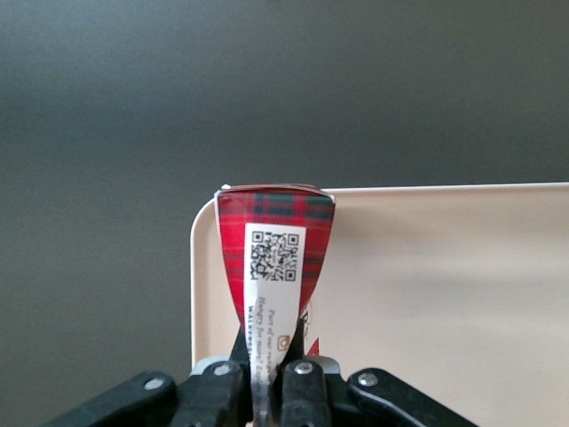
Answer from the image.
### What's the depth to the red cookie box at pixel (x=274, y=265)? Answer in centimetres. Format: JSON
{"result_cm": 11.7}

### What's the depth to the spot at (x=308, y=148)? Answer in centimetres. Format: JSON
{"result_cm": 30.0}

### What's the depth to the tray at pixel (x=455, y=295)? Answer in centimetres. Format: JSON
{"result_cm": 28.5}

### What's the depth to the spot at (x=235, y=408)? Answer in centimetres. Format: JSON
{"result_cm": 10.1}

